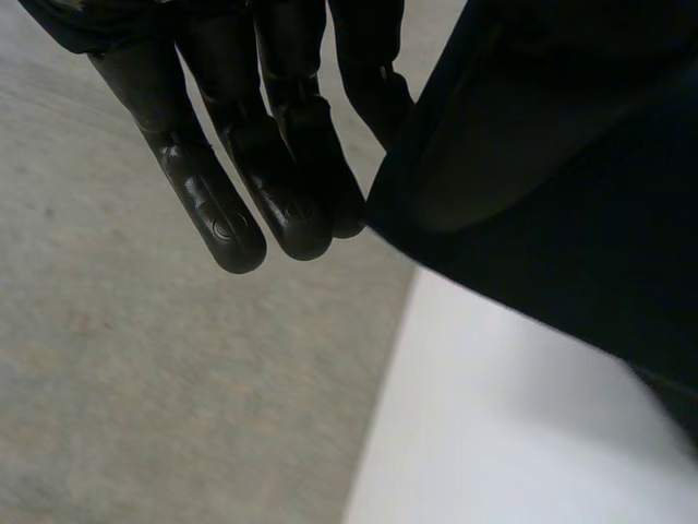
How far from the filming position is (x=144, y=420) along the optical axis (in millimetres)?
539

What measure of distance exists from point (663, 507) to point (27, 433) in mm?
622

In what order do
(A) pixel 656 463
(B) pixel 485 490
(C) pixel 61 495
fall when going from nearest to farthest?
1. (A) pixel 656 463
2. (B) pixel 485 490
3. (C) pixel 61 495

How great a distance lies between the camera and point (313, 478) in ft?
1.918

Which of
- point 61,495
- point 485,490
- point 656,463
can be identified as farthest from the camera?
point 61,495

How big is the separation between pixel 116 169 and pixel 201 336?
0.244 metres

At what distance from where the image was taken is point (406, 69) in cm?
66.7

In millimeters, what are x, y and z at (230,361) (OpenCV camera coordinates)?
(-159, 128, 570)

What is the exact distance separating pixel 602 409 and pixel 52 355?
0.580 meters

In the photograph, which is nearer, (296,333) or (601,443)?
(601,443)

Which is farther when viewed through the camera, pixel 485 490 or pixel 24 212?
pixel 24 212

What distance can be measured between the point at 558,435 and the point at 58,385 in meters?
0.550

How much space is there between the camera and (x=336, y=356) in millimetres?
606

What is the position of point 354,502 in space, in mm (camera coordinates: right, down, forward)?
(7, 319, 572)

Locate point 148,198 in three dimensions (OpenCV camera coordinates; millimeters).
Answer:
(-265, -89, 561)

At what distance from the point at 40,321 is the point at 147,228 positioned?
168 millimetres

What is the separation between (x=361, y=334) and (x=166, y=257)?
286mm

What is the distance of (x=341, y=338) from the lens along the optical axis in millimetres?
610

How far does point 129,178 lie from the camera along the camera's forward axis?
55.6cm

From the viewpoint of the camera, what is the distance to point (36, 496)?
504mm

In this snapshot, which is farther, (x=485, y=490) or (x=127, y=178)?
(x=127, y=178)

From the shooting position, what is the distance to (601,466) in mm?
243

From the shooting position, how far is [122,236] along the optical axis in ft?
1.802
